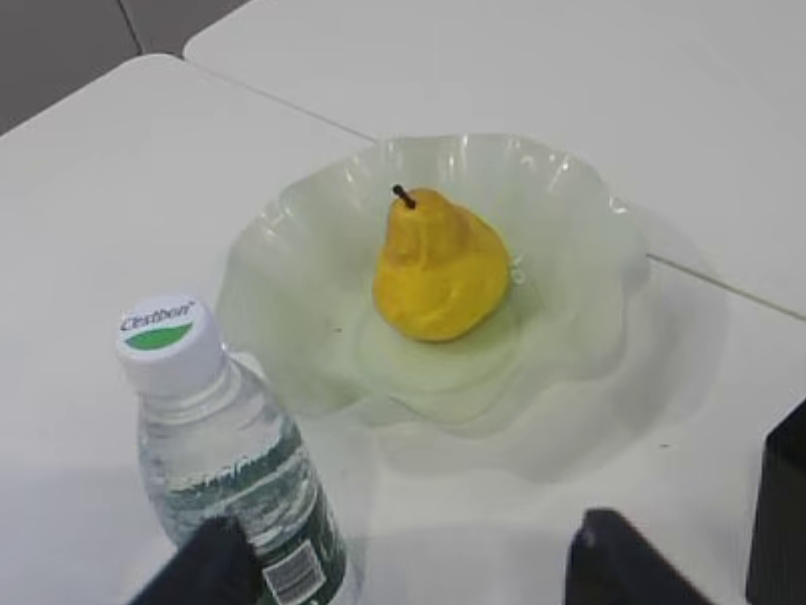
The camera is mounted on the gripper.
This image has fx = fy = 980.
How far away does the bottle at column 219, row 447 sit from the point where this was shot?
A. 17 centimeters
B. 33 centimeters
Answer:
B. 33 centimeters
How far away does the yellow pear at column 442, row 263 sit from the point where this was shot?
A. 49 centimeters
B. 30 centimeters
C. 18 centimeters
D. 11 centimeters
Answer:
A. 49 centimeters
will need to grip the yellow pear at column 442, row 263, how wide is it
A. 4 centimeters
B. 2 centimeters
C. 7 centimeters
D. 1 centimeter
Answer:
C. 7 centimeters
